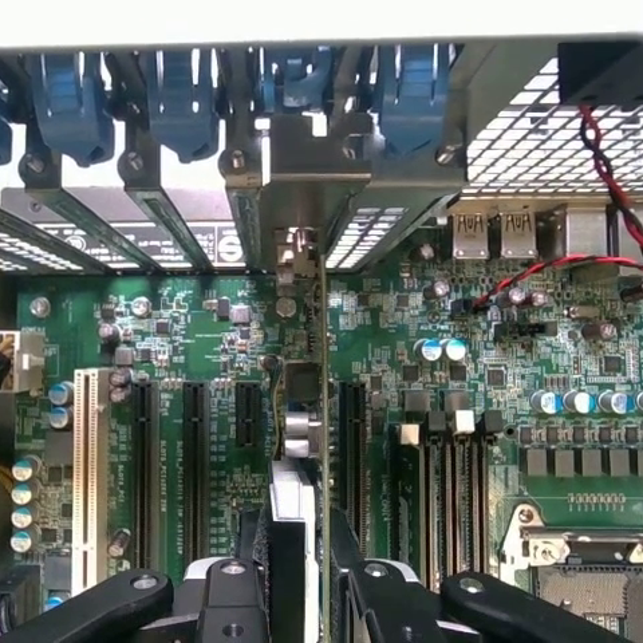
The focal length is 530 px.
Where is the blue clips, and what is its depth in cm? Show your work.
Location: (185, 93)
Opposite edges: (149, 108), (212, 103)
Apparent span = sqrt((212 - 149)**2 + (108 - 103)**2) = 63 px
Actual span ~ 1.1 cm
Depth = focal length * actual span / apparent span = 530 * 1.1 / 63 = 9.3 cm
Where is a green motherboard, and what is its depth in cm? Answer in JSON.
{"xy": [454, 322], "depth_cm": 21.0}
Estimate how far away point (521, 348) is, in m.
0.21
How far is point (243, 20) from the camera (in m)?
0.06
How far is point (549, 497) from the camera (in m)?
0.20
